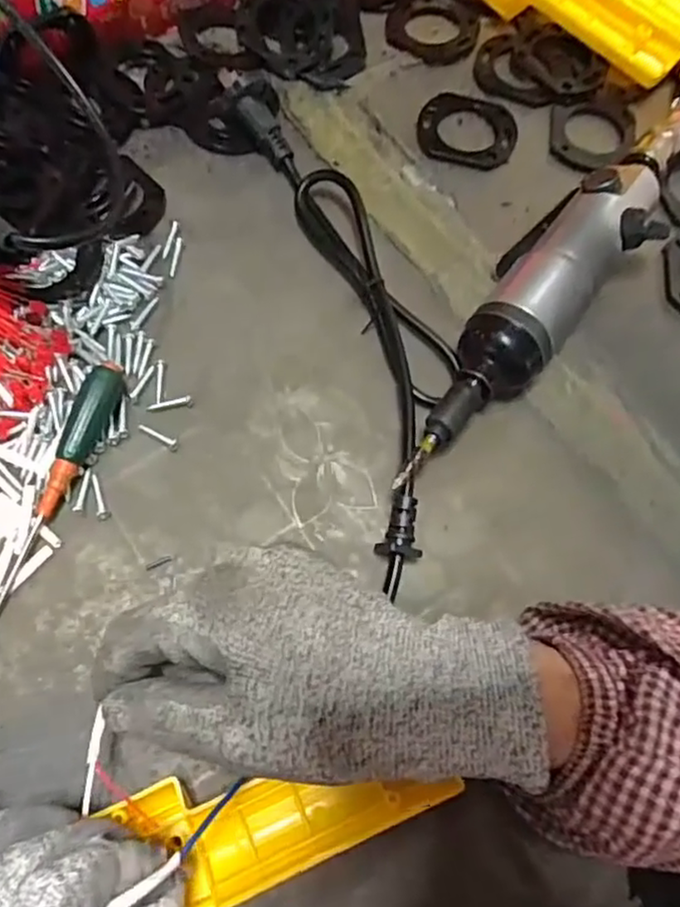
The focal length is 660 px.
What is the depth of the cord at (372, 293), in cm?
32.9
